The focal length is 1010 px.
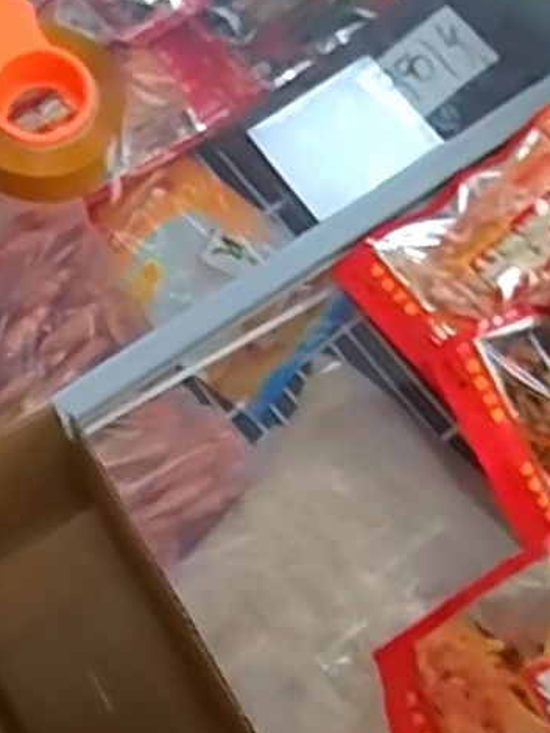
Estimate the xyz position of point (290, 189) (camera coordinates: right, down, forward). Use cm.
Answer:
(1.3, -18.2, 106.1)

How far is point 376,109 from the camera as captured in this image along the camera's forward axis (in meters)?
1.023

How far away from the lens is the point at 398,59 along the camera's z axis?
1.007m

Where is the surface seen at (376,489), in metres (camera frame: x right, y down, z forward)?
(0.079, 0.099, 0.823)

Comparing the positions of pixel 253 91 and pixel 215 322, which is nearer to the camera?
pixel 215 322

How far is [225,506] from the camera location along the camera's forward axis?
0.871m

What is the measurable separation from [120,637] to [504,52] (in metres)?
0.699

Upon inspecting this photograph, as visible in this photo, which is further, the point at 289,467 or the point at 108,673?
the point at 289,467

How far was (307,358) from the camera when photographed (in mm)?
1014

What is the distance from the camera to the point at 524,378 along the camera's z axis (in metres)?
0.747

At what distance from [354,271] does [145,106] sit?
0.353 metres

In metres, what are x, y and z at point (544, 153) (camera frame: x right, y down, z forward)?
(0.204, -0.163, 0.822)

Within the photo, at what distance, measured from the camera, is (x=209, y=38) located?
108.7 cm

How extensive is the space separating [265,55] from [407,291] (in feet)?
1.371

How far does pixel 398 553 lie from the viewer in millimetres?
834

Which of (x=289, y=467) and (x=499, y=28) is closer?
(x=289, y=467)

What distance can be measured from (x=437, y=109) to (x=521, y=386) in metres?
0.372

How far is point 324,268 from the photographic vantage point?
2.688 feet

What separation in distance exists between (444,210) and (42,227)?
0.344m

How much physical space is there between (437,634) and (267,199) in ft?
1.754

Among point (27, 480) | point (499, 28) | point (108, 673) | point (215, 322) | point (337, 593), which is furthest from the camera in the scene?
point (499, 28)

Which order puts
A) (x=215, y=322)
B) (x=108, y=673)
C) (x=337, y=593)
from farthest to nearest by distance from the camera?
(x=337, y=593), (x=215, y=322), (x=108, y=673)

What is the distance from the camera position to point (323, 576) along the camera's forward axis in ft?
2.760
